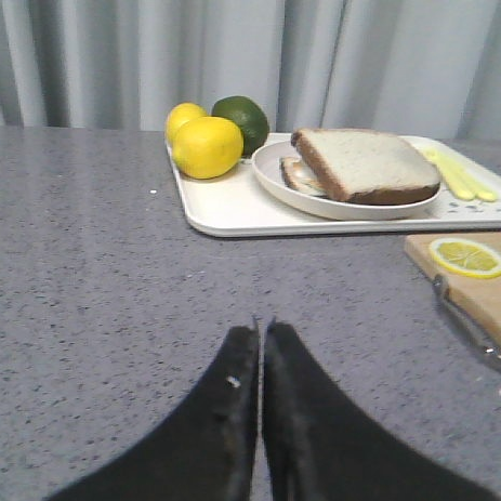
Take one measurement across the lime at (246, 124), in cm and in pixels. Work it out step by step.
Actual size ≈ 6.8 cm
Opposite edges: (225, 97), (261, 144)
Size in the image = √((261 − 225)² + (144 − 97)²) = 59 px
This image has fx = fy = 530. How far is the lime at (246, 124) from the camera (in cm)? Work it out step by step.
Distance = focal length × actual size / size in the image = 530 × 6.8 / 59 = 61.1 cm
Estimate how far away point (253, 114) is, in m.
0.606
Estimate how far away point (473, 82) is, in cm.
78.2
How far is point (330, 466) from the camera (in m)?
0.066
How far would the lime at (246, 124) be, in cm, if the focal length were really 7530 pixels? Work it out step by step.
Distance = focal length × actual size / size in the image = 7530 × 6.8 / 59 = 867.9 cm
